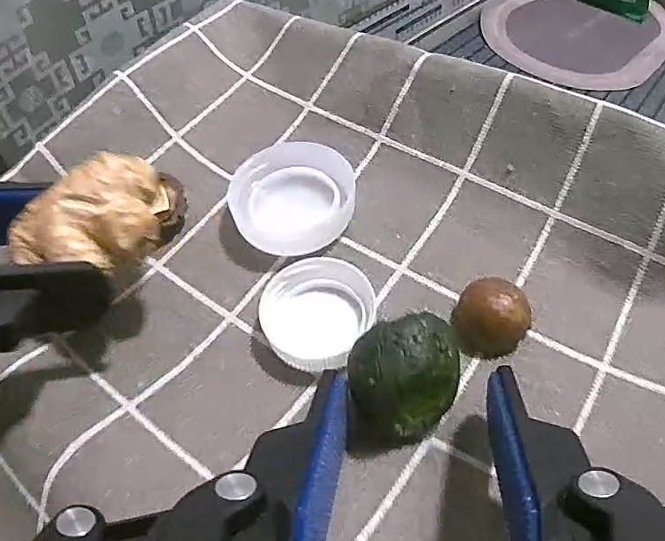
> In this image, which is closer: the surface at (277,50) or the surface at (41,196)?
The surface at (41,196)
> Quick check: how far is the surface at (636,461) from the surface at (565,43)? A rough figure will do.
1082 millimeters
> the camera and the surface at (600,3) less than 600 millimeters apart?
No
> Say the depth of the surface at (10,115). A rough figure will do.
493 millimeters
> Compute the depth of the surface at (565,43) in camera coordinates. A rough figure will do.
977 millimeters
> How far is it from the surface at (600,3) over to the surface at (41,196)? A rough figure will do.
1301 millimeters
